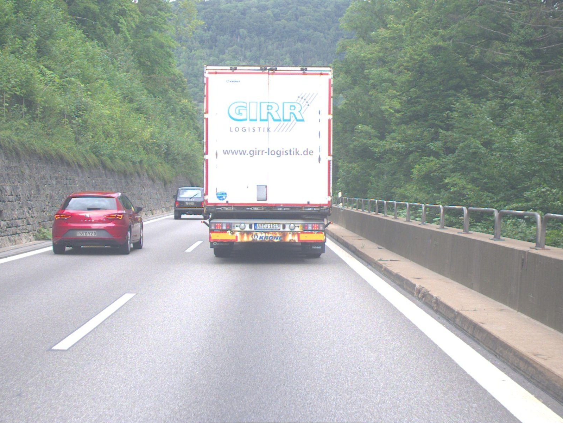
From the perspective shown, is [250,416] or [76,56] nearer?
[250,416]

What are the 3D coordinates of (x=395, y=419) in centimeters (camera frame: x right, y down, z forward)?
(76, 136, 798)

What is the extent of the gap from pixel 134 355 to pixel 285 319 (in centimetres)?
341

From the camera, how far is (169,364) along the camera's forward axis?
34.0 ft

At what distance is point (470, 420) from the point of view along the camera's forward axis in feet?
26.2

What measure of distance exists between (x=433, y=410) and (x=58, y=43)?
41.7 m

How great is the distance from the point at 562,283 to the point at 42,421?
6.04m

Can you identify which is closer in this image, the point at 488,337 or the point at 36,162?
the point at 488,337

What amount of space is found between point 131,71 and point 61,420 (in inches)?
2765

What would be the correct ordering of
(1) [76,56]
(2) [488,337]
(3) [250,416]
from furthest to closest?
(1) [76,56], (2) [488,337], (3) [250,416]

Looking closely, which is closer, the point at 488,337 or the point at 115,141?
the point at 488,337

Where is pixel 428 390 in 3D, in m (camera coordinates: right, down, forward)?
(1.11, 1.35, 9.14)

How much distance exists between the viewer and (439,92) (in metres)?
53.1

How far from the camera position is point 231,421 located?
780 centimetres

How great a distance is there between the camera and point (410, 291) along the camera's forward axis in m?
18.0

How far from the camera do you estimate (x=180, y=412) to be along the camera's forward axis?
8.11m

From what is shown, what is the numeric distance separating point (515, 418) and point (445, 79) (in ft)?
151

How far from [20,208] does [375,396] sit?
2347 centimetres

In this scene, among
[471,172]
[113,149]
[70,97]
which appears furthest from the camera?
[113,149]

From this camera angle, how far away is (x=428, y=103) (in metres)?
52.9

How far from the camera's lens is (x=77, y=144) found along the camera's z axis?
140 feet

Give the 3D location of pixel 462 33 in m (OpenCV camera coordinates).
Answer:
(7.73, -7.55, 51.48)

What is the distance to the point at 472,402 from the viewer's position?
870 cm
